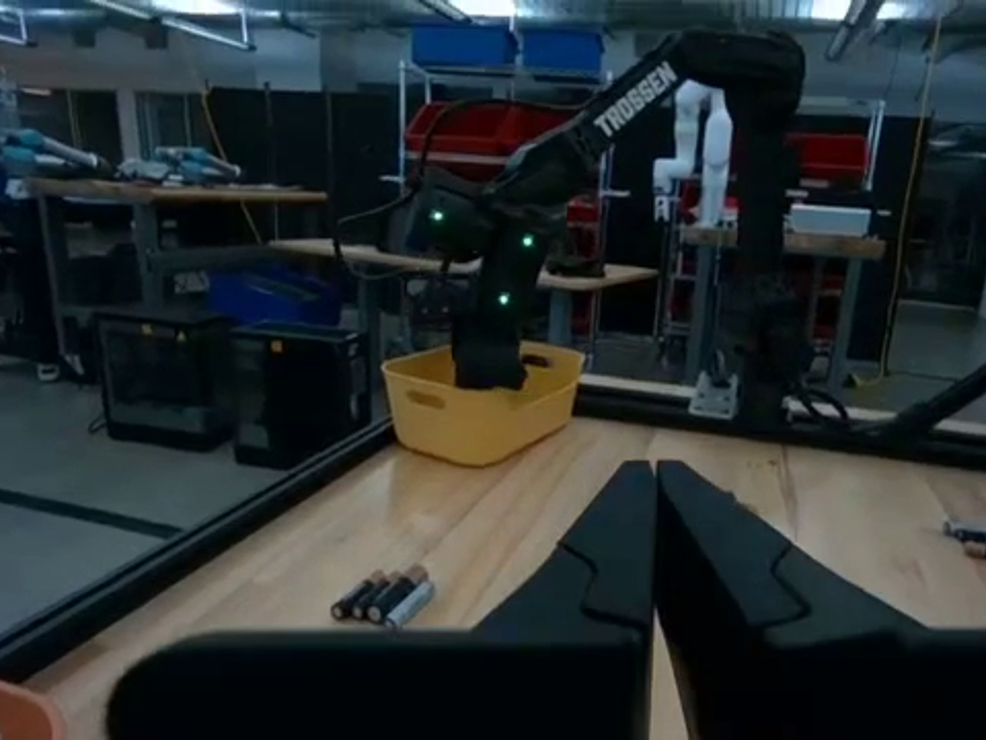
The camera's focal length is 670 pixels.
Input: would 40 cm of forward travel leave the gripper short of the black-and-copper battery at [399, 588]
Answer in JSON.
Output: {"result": false}
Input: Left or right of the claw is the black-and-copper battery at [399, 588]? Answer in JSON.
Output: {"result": "left"}
